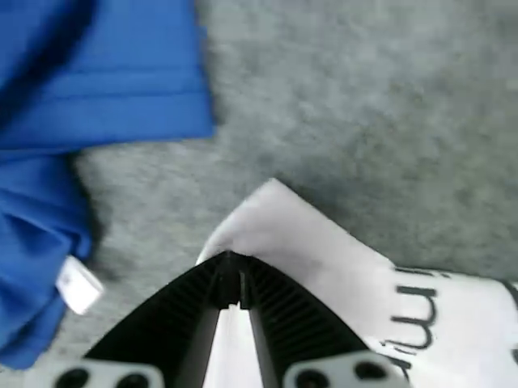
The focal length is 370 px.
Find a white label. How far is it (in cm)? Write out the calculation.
Position in the image: (79, 287)
Edge pixels: (61, 271), (93, 303)
Apparent span = sqrt((93 - 61)^2 + (303 - 271)^2) = 45 px
Real span: about 1.4 cm
Distance from the camera = focal length * real span / apparent span = 370 * 1.4 / 45 = 11.5 cm
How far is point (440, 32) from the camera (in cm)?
8.4
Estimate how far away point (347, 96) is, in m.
0.092
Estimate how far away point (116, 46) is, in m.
0.084
